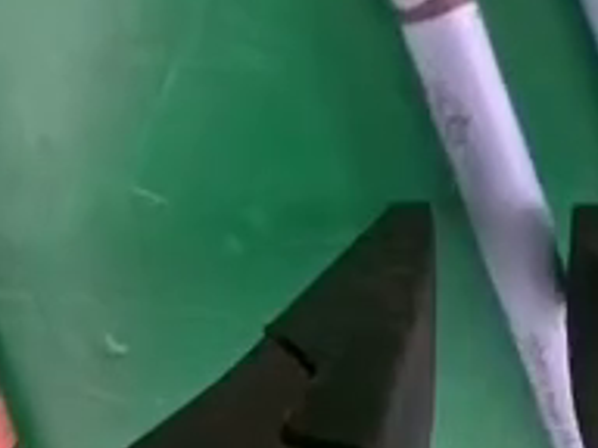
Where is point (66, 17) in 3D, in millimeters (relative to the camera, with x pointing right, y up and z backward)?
(-24, 22, -107)

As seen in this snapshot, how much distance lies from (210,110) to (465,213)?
3.1cm

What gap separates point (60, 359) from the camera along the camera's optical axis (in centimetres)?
11.5

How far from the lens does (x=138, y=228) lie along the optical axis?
0.368 ft

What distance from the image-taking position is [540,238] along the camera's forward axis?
0.367 ft

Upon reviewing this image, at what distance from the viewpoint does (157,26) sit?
107 millimetres

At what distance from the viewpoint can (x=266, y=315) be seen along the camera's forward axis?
0.115 meters

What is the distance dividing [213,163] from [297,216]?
0.011 meters

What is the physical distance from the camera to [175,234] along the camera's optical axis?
11.2 centimetres

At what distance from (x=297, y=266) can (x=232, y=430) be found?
1.99 inches

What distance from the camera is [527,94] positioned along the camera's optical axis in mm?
112

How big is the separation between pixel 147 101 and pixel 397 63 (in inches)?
1.06

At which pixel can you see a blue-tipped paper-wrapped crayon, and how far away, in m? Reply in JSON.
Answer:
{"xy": [453, 73], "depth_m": 0.106}

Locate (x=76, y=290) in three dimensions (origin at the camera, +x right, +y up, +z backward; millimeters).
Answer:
(-23, -7, -113)

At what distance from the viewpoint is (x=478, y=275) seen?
4.57 inches
